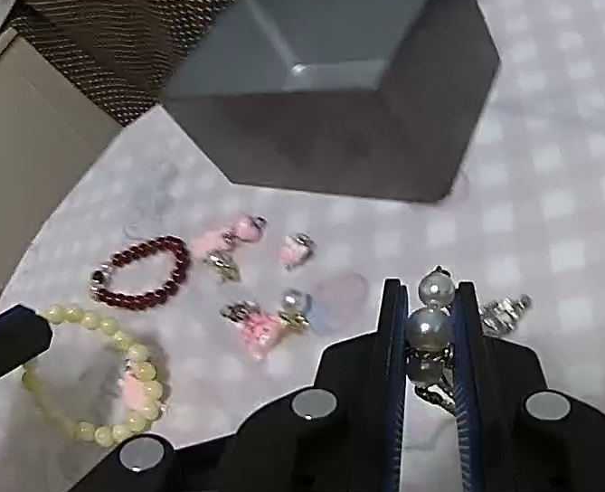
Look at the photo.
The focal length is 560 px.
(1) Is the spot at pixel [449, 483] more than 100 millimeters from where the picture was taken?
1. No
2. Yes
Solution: 2. Yes
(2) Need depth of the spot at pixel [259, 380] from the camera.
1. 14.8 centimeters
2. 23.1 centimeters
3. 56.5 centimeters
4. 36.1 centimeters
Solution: 2. 23.1 centimeters
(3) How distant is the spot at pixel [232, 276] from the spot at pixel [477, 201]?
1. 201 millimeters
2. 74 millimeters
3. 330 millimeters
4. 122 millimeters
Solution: 4. 122 millimeters
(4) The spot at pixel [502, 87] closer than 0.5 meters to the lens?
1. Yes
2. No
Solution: 1. Yes
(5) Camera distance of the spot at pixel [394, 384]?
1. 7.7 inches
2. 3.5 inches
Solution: 2. 3.5 inches
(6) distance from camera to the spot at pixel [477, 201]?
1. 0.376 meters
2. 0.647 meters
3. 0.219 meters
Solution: 3. 0.219 meters
